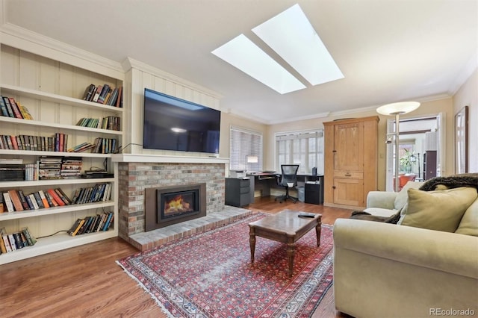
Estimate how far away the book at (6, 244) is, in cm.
204.0
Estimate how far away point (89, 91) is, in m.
2.605
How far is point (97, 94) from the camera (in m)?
2.646
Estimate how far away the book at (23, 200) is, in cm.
220.1
